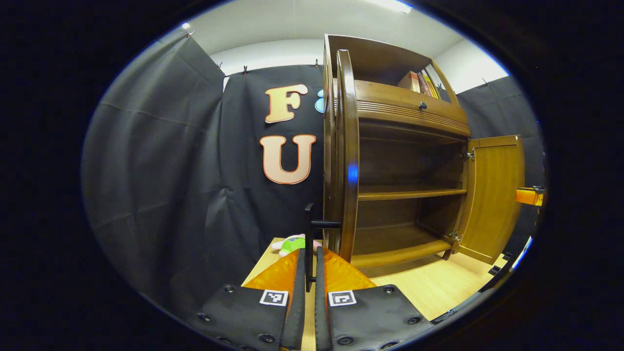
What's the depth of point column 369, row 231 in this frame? Roughly 730 millimeters.
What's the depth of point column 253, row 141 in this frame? Roughly 899 millimeters.
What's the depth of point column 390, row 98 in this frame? Roughly 364 millimeters.
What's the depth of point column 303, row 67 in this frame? Roughly 920 millimeters.
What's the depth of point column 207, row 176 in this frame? Roughly 678 millimeters.
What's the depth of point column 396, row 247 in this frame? Roughly 510 millimeters.
